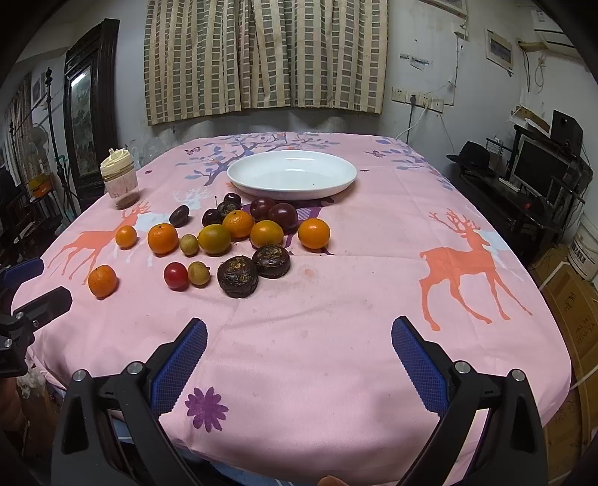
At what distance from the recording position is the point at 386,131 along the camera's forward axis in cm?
115.0

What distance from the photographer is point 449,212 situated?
1.166ft

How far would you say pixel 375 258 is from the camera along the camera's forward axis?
267 mm

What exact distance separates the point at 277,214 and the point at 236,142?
0.575 metres

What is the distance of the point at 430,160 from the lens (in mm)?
1202

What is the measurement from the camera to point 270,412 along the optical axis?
0.423 feet

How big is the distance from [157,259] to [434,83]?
61.11 inches

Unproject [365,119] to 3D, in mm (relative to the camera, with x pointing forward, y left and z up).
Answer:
(1123, -375, 781)

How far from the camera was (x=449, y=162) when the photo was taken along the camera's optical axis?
1.174 meters

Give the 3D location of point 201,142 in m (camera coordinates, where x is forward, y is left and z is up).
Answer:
(0.762, 0.387, 0.437)

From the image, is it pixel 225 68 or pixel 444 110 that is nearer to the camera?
pixel 225 68

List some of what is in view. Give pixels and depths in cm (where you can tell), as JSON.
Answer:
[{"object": "small tan fruit", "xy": [197, 274], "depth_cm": 22.9}, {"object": "monitor", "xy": [538, 168]}, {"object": "yellow-green citrus", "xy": [214, 239], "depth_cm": 26.2}, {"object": "red cherry tomato", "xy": [175, 276], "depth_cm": 22.0}, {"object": "white oval dish", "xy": [292, 174], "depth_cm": 47.3}]

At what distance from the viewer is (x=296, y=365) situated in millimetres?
161

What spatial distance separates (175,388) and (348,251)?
0.805ft

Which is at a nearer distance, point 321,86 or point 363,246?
point 363,246

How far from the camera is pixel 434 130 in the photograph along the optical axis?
1084 mm

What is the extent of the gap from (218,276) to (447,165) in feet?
5.059

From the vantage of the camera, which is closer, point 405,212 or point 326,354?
point 326,354
